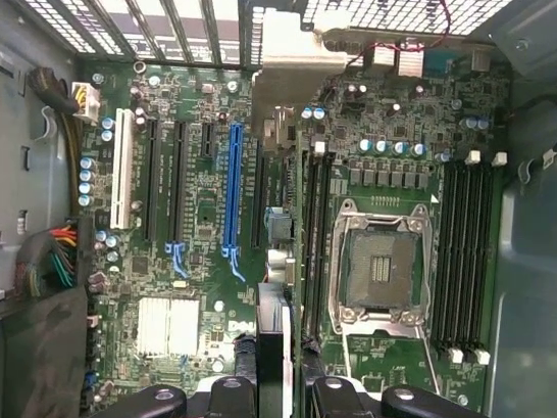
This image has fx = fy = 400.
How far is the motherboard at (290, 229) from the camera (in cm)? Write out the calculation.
Actual size ≈ 30.4 cm
Endpoints: (97, 227), (495, 233)
Size in pixels = √((495 - 97)² + (233 - 227)²) = 398 px
Depth = focal length · actual size / size in pixels = 400 · 30.4 / 398 = 30.6 cm
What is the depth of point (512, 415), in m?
0.283
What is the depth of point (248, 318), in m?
0.306
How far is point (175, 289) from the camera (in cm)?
30.4
